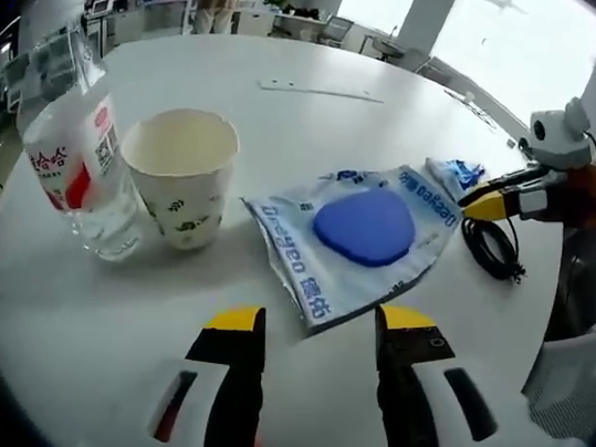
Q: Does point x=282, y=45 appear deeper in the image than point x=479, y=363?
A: Yes.
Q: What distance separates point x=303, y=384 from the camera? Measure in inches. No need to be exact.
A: About 5 inches.
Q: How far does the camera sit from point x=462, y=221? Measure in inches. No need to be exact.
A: About 10 inches.
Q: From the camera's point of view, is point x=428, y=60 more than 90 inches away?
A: No.
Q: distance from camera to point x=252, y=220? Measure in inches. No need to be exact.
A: About 7 inches.
